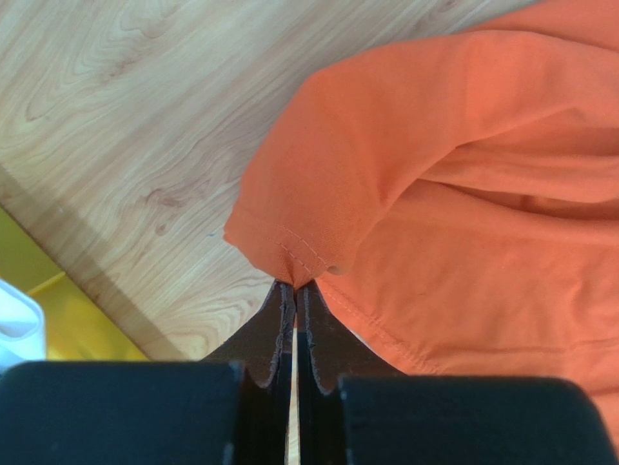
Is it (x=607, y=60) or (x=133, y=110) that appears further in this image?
(x=133, y=110)

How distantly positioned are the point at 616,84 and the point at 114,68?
0.26 meters

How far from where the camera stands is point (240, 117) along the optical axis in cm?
23.7

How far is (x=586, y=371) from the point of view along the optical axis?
0.813 ft

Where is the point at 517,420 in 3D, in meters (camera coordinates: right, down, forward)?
(0.015, 0.014, 0.031)

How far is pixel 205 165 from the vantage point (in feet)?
0.81

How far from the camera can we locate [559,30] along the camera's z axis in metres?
0.20

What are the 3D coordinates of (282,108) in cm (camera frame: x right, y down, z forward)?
(-1.5, -6.9, 23.2)

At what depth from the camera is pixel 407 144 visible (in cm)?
19.5

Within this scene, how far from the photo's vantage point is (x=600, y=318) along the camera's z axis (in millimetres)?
237

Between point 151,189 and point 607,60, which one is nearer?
point 607,60

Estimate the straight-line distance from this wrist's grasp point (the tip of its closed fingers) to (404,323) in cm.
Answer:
12.7

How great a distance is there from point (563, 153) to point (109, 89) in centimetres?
25.1

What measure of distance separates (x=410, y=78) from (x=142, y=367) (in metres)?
0.19

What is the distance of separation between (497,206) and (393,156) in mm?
71

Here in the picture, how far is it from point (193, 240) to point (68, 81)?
0.12 m

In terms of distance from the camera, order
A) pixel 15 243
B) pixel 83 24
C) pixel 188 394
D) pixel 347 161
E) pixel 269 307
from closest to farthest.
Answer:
pixel 188 394 → pixel 269 307 → pixel 347 161 → pixel 83 24 → pixel 15 243

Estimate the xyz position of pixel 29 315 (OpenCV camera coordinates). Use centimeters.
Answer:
(-14.8, 4.4, 21.4)

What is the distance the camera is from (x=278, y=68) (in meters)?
0.23

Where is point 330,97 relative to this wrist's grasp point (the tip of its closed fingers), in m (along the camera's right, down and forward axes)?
(0.014, -0.080, 0.036)

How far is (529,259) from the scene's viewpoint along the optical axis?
9.18 inches

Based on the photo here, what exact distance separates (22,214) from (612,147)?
1.163 ft

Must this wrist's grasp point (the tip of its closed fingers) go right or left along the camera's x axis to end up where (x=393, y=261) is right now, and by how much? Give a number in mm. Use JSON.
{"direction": "right", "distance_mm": 53}

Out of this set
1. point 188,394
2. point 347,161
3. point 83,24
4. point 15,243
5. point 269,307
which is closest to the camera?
point 188,394

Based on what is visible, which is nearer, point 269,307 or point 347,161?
point 269,307

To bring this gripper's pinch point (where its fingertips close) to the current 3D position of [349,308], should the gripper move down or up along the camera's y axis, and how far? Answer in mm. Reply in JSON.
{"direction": "down", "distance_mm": 26}

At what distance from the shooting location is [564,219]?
0.733 feet
